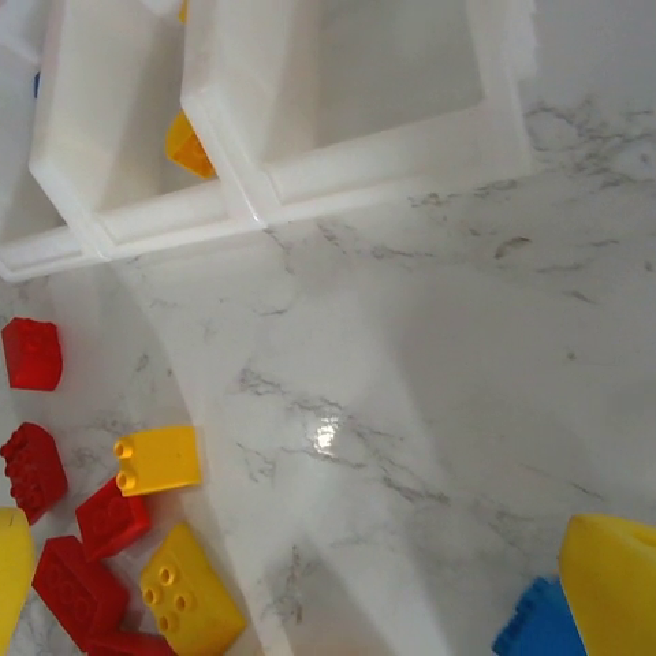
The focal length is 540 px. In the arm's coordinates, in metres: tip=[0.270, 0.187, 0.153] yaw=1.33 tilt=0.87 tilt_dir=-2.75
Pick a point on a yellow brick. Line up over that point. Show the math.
Yellow brick: pixel (198, 615)
Going straight down, the gripper lands at: (510, 498)
Gap right in the image ≈ -0.144 m
Gap up in the image ≈ -0.059 m
Image right, in the arm's axes = (cos(yaw), sin(yaw)) = (cos(1.33), sin(1.33)) = (0.238, 0.971)
Image up, in the arm's axes = (-sin(yaw), cos(yaw)) = (-0.971, 0.238)
Move = gap right * image right + gap up * image up = -0.144 * (0.238, 0.971) + (-0.059) * (-0.971, 0.238) = (0.023, -0.154) m
Goal = tip + move = (0.270, 0.187) + (0.023, -0.154) = (0.293, 0.033) m
Length of the move = sqrt(0.023^2 + (-0.154)^2) = 0.156 m
Lined up to begin with (within 0.02 m)? 0.156 >= 0.02, so no
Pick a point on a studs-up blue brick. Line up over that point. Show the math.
Studs-up blue brick: pixel (541, 629)
Going straight down, the gripper lands at: (510, 498)
Gap right in the image ≈ 0.013 m
Gap up in the image ≈ -0.037 m
Image right, in the arm's axes = (cos(yaw), sin(yaw)) = (cos(1.33), sin(1.33)) = (0.238, 0.971)
Image up, in the arm's axes = (-sin(yaw), cos(yaw)) = (-0.971, 0.238)
Move = gap right * image right + gap up * image up = 0.013 * (0.238, 0.971) + (-0.037) * (-0.971, 0.238) = (0.039, 0.004) m
Goal = tip + move = (0.270, 0.187) + (0.039, 0.004) = (0.309, 0.191) m
Length of the move = sqrt(0.039^2 + 0.004^2) = 0.039 m
Lined up to begin with (within 0.02 m)? 0.039 >= 0.02, so no
